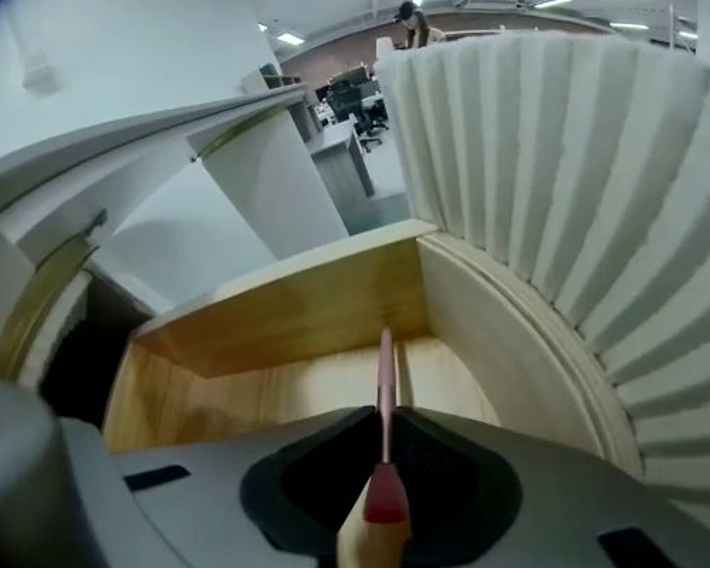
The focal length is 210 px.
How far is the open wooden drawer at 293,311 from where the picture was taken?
~12.7 cm
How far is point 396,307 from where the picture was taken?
~12.5 cm
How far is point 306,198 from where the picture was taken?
~63.7 cm
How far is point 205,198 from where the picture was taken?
~77.4 cm
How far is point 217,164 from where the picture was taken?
~48.6 cm
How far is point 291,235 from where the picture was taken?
~67.0 cm
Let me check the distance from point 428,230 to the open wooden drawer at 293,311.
~8.7 cm
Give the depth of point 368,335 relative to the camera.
~14.5 cm
